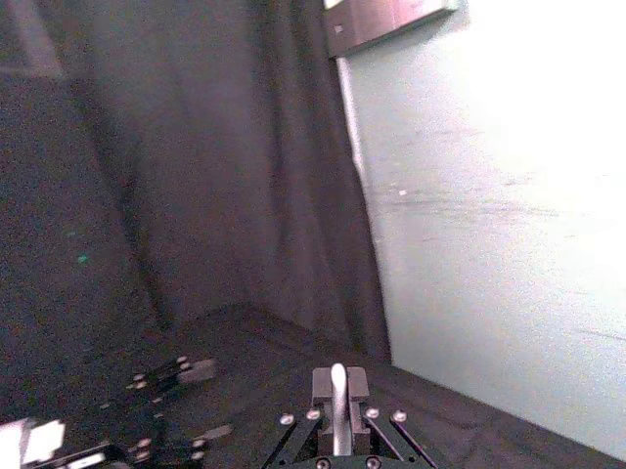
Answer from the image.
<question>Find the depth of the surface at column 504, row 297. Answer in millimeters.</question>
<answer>708</answer>
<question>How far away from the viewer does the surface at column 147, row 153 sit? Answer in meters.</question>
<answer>0.724</answer>
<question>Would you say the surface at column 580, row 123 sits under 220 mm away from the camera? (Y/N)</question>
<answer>N</answer>
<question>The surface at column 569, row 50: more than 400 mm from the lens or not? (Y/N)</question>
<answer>Y</answer>
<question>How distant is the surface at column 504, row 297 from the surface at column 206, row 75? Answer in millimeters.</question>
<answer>707</answer>
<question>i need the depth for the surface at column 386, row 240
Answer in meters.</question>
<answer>0.886</answer>
